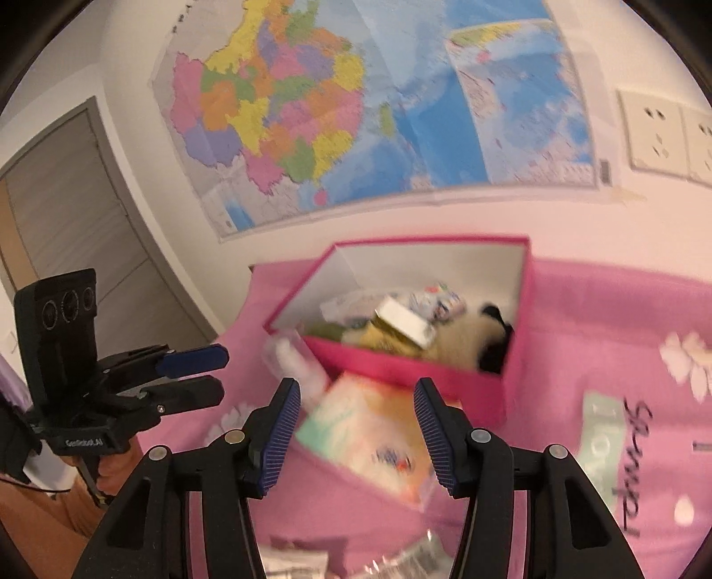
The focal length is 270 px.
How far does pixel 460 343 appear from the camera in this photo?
204 millimetres

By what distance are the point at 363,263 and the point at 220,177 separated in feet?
1.472

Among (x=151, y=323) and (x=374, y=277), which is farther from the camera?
(x=151, y=323)

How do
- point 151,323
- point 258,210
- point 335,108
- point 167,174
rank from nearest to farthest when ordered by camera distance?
point 335,108
point 258,210
point 167,174
point 151,323

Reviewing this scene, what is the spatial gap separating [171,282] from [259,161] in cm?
114.1

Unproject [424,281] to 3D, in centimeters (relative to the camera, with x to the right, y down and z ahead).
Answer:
(9.1, -4.4, 36.9)

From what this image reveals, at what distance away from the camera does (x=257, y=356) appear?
0.445 metres

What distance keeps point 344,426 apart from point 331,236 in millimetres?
354

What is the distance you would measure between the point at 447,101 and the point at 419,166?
9.5cm

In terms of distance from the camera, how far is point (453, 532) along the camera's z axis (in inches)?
6.11

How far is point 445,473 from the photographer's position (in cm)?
7.1

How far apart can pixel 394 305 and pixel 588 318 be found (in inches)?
9.74

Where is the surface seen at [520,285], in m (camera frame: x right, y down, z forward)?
(0.192, -0.033, 0.283)

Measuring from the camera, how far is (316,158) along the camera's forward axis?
1.230 ft

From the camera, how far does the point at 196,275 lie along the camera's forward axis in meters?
1.172

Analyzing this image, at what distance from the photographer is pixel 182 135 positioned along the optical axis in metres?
0.509

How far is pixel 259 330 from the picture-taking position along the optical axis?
0.519 metres

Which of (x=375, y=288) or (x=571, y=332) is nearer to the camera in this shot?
(x=571, y=332)

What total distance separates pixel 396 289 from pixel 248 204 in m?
0.398

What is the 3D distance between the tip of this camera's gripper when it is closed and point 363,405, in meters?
0.107

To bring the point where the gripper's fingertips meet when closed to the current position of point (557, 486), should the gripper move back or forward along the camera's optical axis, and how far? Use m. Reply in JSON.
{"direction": "back", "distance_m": 0.081}

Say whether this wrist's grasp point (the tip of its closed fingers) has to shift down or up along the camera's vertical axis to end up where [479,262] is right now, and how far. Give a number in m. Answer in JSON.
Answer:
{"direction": "up", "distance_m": 0.097}

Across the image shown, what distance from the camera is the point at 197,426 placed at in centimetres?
36.0

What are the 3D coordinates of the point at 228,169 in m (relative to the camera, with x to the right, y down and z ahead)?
(-0.292, -0.325, 0.507)

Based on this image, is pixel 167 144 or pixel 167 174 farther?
pixel 167 174

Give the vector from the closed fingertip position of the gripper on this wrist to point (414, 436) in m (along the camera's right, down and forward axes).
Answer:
(0.041, 0.056, 0.060)

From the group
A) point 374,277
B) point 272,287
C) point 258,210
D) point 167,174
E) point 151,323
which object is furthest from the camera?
point 151,323
